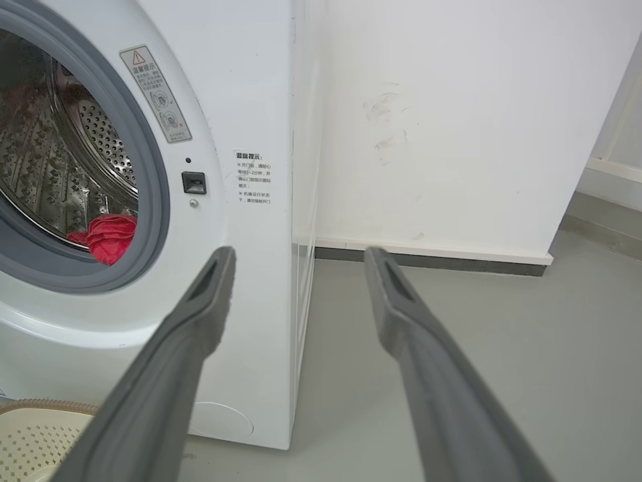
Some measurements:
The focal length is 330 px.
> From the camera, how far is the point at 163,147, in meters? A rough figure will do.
0.30
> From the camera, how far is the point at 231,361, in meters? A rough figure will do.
0.42
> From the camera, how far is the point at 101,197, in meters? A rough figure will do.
0.68
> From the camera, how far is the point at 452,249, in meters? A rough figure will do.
0.98
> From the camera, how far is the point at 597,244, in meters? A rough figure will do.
1.17
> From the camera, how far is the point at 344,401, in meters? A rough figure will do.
0.65
